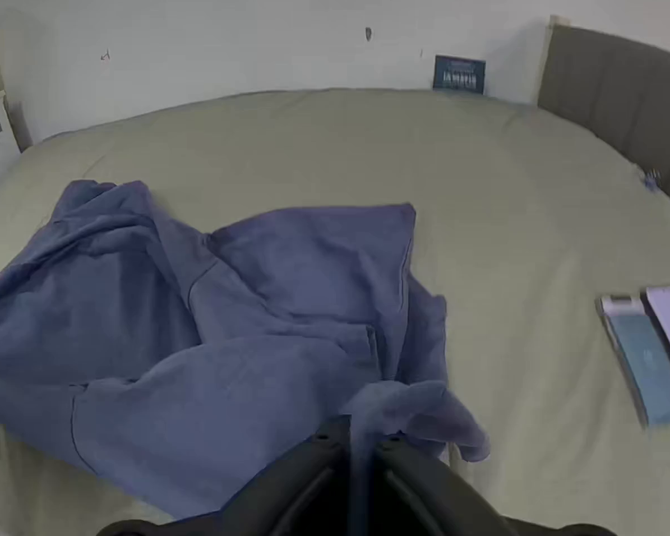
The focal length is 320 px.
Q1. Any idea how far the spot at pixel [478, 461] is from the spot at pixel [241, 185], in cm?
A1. 41.0 centimetres

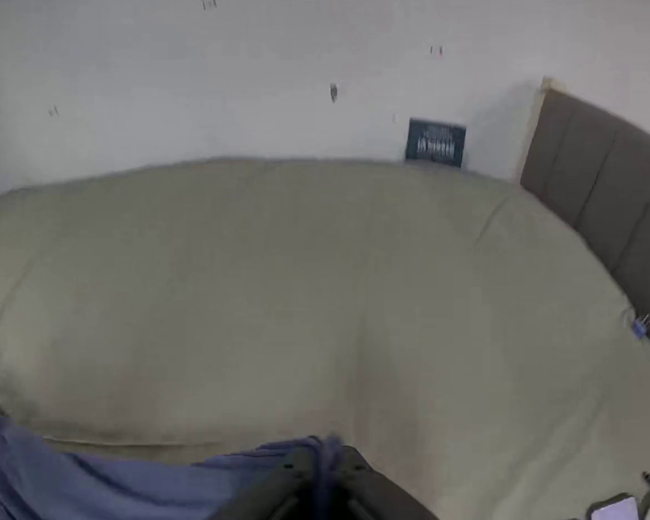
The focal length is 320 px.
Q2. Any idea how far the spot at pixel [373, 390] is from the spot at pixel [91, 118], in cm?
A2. 117.9 centimetres

